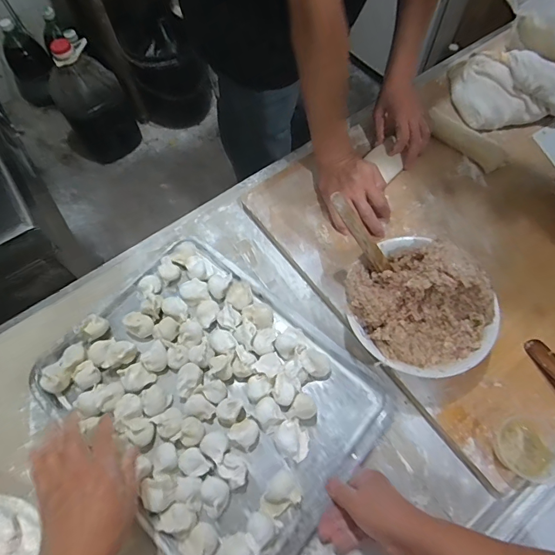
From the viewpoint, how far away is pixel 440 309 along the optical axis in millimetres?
507

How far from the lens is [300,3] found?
466 mm

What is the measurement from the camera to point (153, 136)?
5.887 feet

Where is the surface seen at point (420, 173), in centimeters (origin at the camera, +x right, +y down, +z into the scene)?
(24.8, -18.2, 69.4)

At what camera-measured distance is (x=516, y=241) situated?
2.118 feet

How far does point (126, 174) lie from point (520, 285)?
157.2 centimetres

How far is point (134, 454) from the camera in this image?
1.540 ft

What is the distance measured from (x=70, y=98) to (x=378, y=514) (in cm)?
162.2

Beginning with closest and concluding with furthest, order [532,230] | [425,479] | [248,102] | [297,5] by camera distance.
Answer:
[297,5] → [425,479] → [532,230] → [248,102]

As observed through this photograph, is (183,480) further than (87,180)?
No

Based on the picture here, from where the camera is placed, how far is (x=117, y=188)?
5.571 ft

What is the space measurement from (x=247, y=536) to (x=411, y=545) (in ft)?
0.623

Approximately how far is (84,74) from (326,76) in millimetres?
1255

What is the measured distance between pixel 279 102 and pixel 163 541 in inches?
29.66

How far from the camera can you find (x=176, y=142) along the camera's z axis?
5.792 feet

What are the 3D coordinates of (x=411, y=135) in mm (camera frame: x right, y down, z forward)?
(229, -245, 682)

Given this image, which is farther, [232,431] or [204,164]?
[204,164]

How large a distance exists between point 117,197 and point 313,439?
1456 mm

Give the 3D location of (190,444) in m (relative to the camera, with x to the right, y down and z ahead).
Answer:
(-0.114, 0.216, 0.532)

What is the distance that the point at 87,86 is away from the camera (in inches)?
56.50

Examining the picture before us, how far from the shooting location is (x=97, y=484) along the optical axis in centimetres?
40.9

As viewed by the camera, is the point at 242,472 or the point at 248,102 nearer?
the point at 242,472

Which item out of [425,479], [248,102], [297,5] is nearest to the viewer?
[297,5]
